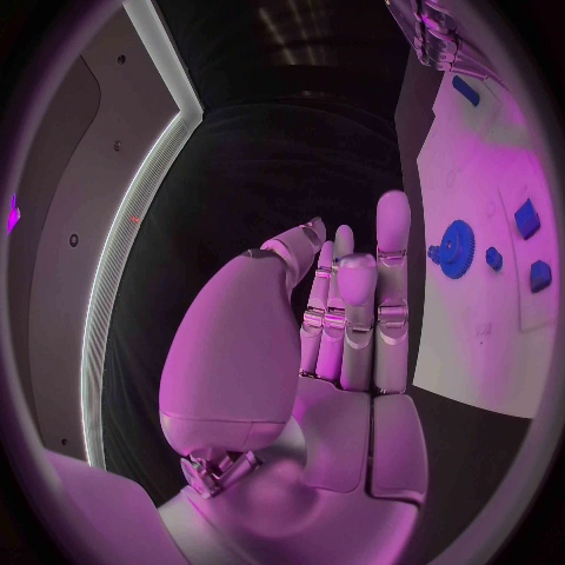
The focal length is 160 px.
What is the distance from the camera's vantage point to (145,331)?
695mm

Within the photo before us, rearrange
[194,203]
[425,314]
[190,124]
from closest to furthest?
[425,314] → [194,203] → [190,124]

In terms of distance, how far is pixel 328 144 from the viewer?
72.9 centimetres

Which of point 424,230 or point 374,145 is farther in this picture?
point 374,145

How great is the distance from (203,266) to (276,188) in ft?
1.522

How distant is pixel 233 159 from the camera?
84.7cm

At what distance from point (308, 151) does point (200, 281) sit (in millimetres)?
771

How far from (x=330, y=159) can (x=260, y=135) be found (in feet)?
1.580

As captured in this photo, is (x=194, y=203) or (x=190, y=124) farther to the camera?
(x=190, y=124)

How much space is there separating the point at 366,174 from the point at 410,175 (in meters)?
0.417

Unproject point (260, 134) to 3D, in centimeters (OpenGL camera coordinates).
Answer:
(-15.5, 76.6, -85.5)

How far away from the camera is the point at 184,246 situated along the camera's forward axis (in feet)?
2.509

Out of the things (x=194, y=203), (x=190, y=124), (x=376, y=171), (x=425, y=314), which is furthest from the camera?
(x=190, y=124)

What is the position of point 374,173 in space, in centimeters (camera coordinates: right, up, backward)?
(44.1, 43.1, -64.1)

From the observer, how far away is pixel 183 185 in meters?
0.909

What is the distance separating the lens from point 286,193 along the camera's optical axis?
27.92 inches

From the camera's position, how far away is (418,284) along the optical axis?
0.234 meters

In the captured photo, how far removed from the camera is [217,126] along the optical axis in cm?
102.6

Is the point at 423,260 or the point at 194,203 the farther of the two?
the point at 194,203

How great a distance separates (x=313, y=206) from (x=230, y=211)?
0.413 meters

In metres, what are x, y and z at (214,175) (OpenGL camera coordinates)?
(-0.432, 0.532, -0.850)

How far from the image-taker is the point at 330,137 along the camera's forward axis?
0.739m

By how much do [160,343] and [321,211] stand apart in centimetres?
95.0
